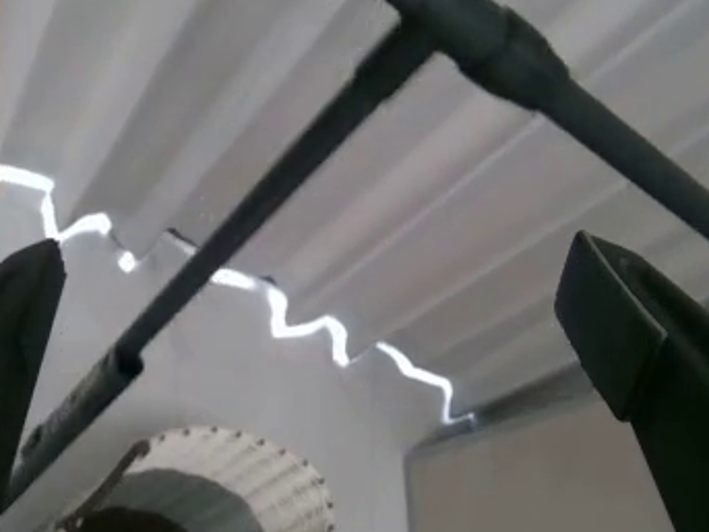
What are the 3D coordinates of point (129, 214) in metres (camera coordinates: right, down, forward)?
(-0.490, -0.114, 1.404)

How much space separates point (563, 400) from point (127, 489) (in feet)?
3.270

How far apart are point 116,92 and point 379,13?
49.0cm

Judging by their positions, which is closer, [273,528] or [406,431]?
[273,528]

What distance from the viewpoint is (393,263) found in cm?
151.8

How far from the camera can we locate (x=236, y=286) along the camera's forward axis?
162.8cm

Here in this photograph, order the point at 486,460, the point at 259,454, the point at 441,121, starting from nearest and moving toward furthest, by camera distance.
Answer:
1. the point at 259,454
2. the point at 441,121
3. the point at 486,460

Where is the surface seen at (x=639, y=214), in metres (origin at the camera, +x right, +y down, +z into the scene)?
(0.535, -0.099, 1.358)

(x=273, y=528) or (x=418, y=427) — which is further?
(x=418, y=427)

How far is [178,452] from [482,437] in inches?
36.01

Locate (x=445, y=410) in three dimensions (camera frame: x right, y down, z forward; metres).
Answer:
(0.244, 0.400, 1.910)

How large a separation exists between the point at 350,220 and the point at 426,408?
0.667 metres

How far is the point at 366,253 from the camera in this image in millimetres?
1489

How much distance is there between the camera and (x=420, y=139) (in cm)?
128.0

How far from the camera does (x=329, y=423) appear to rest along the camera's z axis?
1624 millimetres

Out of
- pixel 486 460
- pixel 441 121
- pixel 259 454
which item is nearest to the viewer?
pixel 259 454

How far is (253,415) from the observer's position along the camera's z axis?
148.9cm

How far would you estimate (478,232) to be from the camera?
56.13 inches

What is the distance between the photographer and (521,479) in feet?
4.900

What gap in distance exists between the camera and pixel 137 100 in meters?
1.173

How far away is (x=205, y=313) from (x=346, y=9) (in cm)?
77.7

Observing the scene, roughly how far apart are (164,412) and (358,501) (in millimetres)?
516
